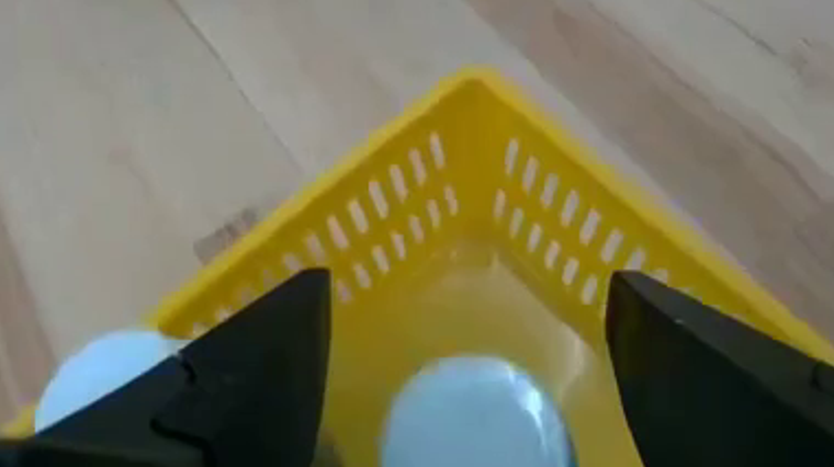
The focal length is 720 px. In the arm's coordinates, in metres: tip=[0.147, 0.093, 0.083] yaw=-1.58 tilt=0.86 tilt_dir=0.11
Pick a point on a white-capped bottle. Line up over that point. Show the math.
White-capped bottle: pixel (468, 450)
Going straight down, the gripper lands at: (494, 415)
Error right in the picture ≈ -0.002 m
Error up in the picture ≈ -0.022 m
Picture right, in the arm's axes = (cos(yaw), sin(yaw)) = (cos(-1.58), sin(-1.58)) = (-0.009, -1.000)
Picture up, in the arm's axes = (-sin(yaw), cos(yaw)) = (1.000, -0.009)
Move = error right * picture right + error up * picture up = -0.002 * (-0.009, -1.000) + (-0.022) * (1.000, -0.009) = (-0.022, 0.002) m
Target = tip + move = (0.147, 0.093) + (-0.022, 0.002) = (0.125, 0.095) m
Distance to move = sqrt((-0.022)^2 + 0.002^2) = 0.022 m
Lined up before moving (within 0.02 m)? 0.022 >= 0.02, so no
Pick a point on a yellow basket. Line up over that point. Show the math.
Yellow basket: pixel (426, 185)
Going straight down, the gripper lands at: (494, 415)
Error right in the picture ≈ -0.015 m
Error up in the picture ≈ 0.056 m
Picture right, in the arm's axes = (cos(yaw), sin(yaw)) = (cos(-1.58), sin(-1.58)) = (-0.009, -1.000)
Picture up, in the arm's axes = (-sin(yaw), cos(yaw)) = (1.000, -0.009)
Move = error right * picture right + error up * picture up = -0.015 * (-0.009, -1.000) + 0.056 * (1.000, -0.009) = (0.056, 0.014) m
Target = tip + move = (0.147, 0.093) + (0.056, 0.014) = (0.203, 0.107) m
Distance to move = sqrt(0.056^2 + 0.014^2) = 0.058 m
Lined up before moving (within 0.02 m)? 0.058 >= 0.02, so no
